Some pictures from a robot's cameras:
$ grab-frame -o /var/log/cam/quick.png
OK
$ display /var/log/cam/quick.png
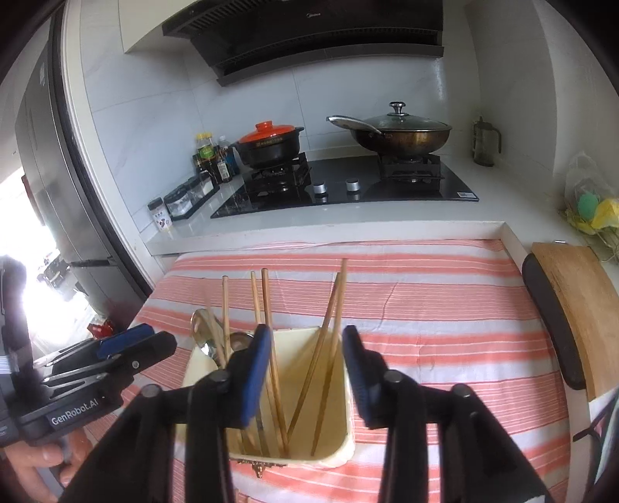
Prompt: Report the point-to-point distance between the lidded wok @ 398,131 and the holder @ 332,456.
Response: ~62.9 cm

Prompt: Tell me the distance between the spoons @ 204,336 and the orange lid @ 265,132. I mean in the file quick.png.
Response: ~65.1 cm

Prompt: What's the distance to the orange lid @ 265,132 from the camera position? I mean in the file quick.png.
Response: ~64.8 cm

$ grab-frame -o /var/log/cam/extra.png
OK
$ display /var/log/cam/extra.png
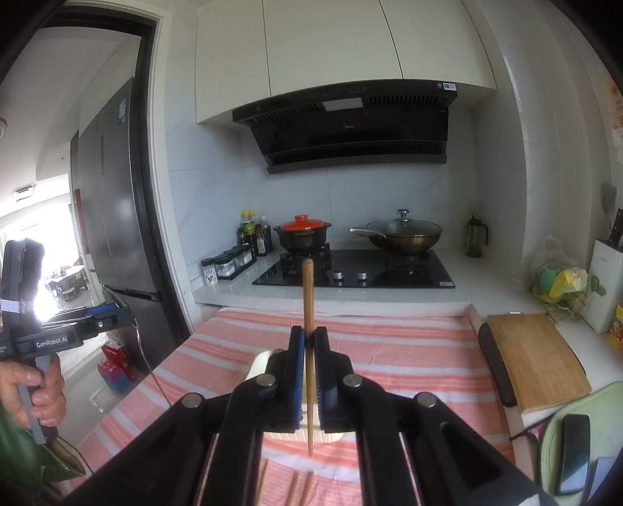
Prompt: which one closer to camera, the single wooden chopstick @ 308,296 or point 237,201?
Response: The single wooden chopstick @ 308,296

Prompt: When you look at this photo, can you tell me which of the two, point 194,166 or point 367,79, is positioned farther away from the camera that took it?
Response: Point 194,166

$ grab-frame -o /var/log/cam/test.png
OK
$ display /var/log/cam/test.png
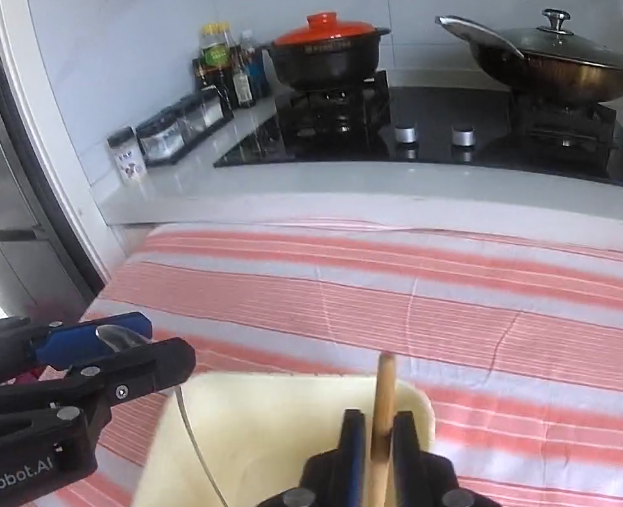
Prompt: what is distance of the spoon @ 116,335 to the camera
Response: ~16.7 cm

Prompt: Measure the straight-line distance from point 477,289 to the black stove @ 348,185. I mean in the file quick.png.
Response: ~40.1 cm

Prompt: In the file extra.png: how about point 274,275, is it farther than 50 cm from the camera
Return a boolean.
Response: True

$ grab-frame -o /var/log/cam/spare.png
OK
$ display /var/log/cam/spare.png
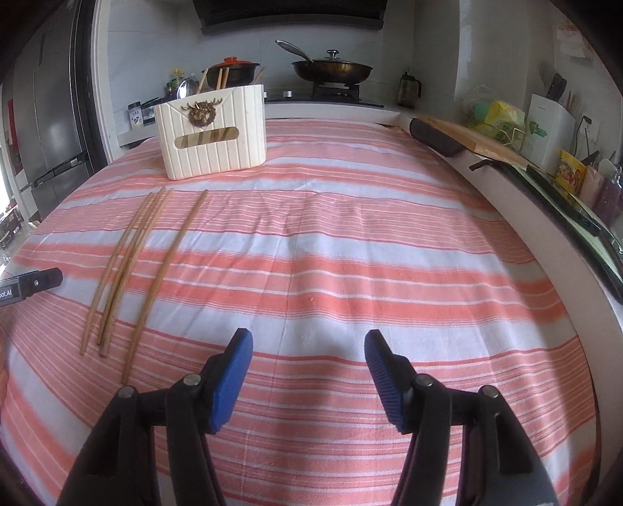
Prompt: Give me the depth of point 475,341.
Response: ~12.8 cm

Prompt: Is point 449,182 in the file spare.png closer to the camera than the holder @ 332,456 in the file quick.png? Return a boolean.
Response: False

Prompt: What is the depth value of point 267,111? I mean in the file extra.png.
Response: ~78.5 cm

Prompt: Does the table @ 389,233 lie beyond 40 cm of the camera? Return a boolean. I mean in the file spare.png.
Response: False

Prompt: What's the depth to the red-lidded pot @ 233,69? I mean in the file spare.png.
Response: ~66.7 cm

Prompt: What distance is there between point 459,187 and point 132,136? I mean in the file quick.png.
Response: ~104.2 cm

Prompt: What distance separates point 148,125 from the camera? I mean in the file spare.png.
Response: ~60.6 cm

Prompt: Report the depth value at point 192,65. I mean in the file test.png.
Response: ~93.0 cm

